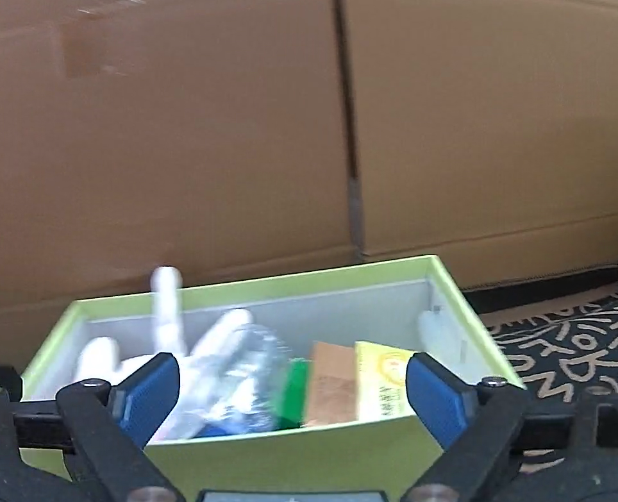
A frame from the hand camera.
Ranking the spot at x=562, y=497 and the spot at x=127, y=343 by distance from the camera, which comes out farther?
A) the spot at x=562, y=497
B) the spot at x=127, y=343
B)
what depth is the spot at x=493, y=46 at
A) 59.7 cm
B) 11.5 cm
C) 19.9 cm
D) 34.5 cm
D)
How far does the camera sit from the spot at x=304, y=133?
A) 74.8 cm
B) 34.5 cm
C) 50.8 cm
B)
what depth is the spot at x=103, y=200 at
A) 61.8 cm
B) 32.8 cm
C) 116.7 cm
B)
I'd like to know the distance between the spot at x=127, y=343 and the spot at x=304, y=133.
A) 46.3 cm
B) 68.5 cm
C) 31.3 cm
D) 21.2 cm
D)
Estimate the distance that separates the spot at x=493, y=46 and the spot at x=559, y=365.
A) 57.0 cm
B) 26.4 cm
B)
